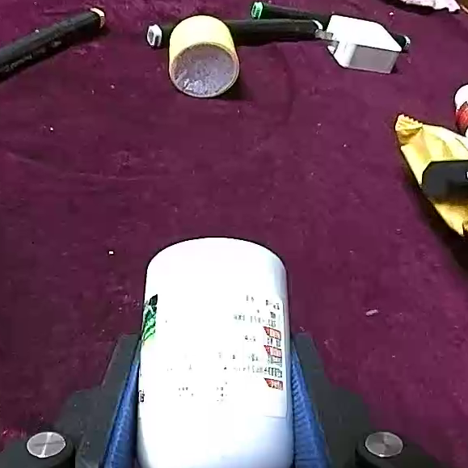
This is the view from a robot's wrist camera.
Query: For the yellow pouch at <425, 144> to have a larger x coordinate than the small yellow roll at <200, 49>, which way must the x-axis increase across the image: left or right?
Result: right
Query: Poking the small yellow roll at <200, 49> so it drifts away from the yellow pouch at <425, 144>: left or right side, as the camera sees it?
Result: right
